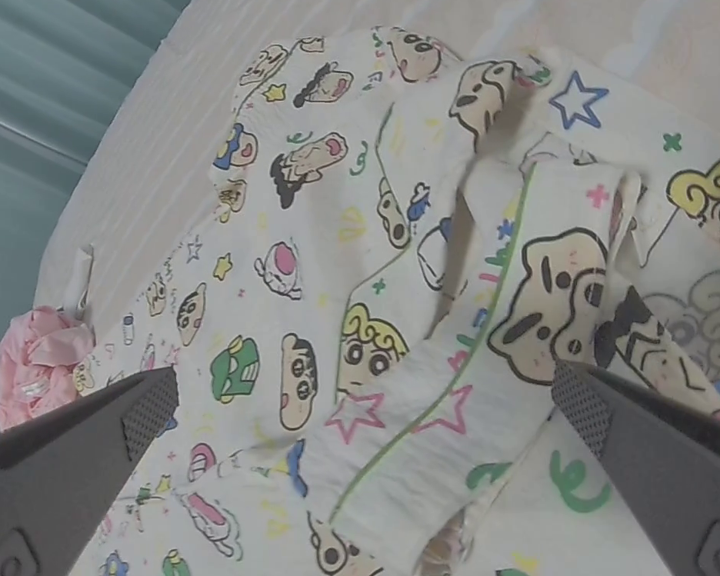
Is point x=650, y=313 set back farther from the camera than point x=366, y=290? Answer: No.
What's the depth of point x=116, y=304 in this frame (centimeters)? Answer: 49.3
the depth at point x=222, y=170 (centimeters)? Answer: 28.2
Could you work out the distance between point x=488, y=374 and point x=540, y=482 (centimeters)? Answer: 3.9
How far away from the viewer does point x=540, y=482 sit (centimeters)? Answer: 12.2
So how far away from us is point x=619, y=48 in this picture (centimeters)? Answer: 13.4
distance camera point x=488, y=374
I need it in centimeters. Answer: 13.6
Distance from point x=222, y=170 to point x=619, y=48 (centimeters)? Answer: 26.7
